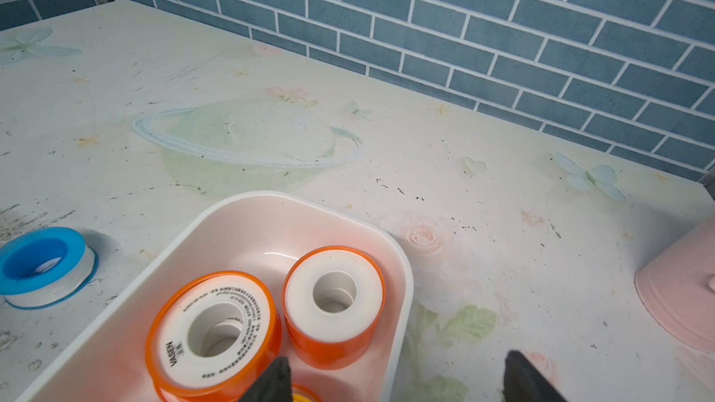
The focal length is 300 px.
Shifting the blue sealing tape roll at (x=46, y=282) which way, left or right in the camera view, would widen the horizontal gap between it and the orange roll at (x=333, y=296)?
left
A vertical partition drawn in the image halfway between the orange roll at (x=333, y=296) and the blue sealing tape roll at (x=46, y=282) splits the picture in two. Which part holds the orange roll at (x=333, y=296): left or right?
right
